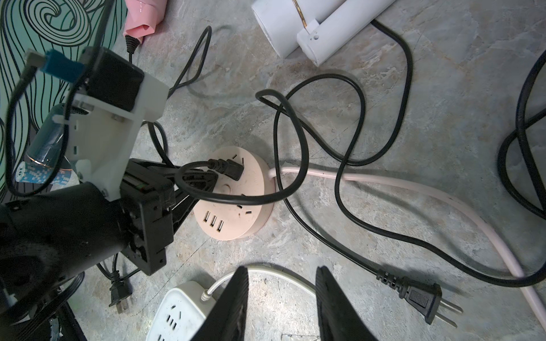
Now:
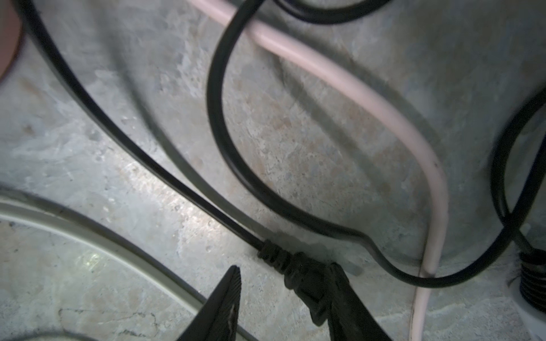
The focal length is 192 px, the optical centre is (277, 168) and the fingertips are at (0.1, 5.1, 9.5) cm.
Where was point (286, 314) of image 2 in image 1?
[418, 334]
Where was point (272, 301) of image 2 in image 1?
[402, 321]
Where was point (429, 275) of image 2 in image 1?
[519, 278]
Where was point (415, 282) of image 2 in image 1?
[510, 284]
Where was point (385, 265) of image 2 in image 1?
[471, 273]
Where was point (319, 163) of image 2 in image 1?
[392, 218]
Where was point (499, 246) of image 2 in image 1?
out of view
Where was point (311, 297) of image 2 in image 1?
[419, 305]
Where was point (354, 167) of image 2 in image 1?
[413, 214]
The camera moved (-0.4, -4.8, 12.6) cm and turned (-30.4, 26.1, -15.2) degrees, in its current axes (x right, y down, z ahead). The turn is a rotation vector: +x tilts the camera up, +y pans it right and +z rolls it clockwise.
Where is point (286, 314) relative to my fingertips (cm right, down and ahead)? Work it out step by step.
Match in image 1: (418, 334)
Lens distortion: small
Without the rotation = (418, 334) rotated by (30.4, -26.1, 15.2) degrees = (275, 203)
Disparity in y = 203 - 314 = -111 px
Pixels from centre = 203 - 168 = 35 px
Depth = (focal length × move down - pixels from centre × move ahead) / disparity = (192 × (-4.8) - 35 × 12.6) / (-111) = (-921.6 - 441) / (-111) = -1362.6 / (-111) = 12.3 cm
Right of the camera ≈ 0.6 cm
Down from the camera ≈ 8.7 cm
From the fingertips = (right, down, depth) - fingertips = (0.6, 8.7, 12.3) - (0.1, 5.1, 9.5) = (0.5, 3.6, 2.8) cm
Would closing now pinch that exact spot? no
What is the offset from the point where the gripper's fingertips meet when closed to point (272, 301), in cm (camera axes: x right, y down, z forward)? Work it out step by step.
Match in image 1: (402, 321)
Lens distortion: small
Without the rotation = (402, 321) rotated by (30.4, -26.1, 15.2) degrees = (268, 196)
Disparity in y = 196 - 301 = -105 px
Pixels from centre = 196 - 168 = 28 px
Depth = (focal length × move down - pixels from centre × move ahead) / disparity = (192 × (-4.8) - 28 × 12.6) / (-105) = (-921.6 - 352.8) / (-105) = -1274.4 / (-105) = 12.1 cm
Right of the camera ≈ -0.3 cm
Down from the camera ≈ 7.8 cm
From the fingertips = (right, down, depth) - fingertips = (-0.3, 7.8, 12.1) - (0.1, 5.1, 9.5) = (-0.4, 2.7, 2.6) cm
Would closing now pinch that exact spot? no
